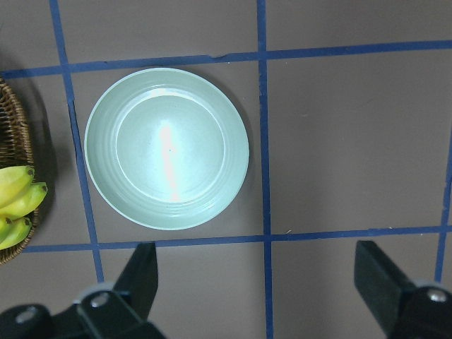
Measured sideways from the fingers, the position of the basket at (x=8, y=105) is 29 centimetres to the left.
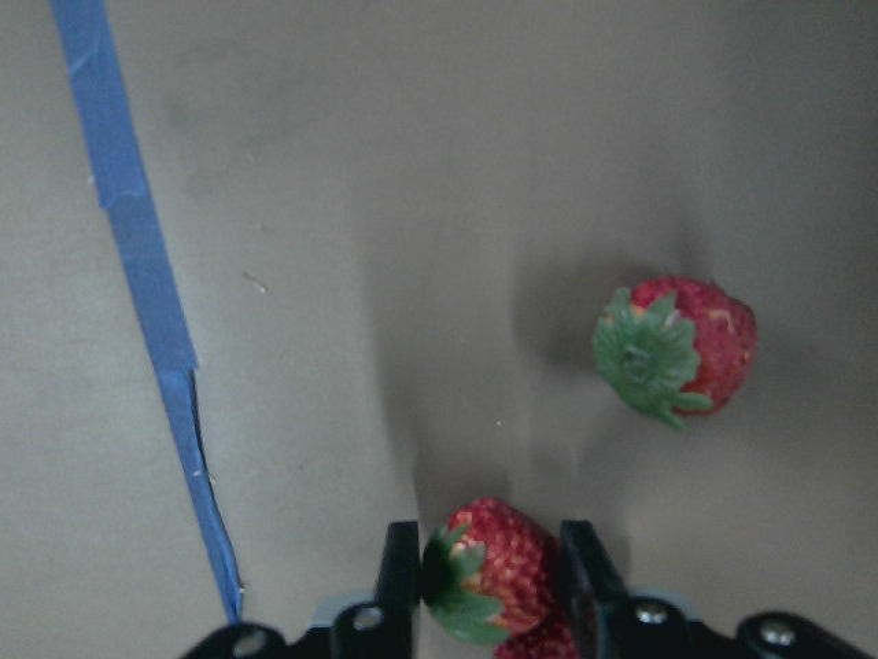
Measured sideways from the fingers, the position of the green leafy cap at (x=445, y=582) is 1 centimetre to the left.
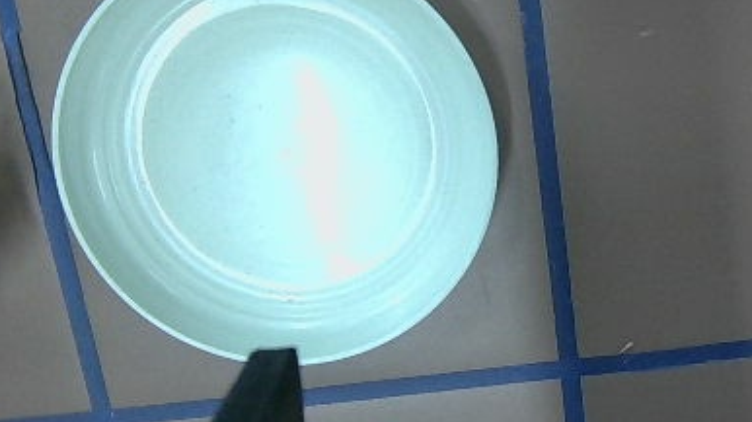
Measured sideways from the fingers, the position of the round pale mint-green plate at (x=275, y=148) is 13 centimetres to the left.
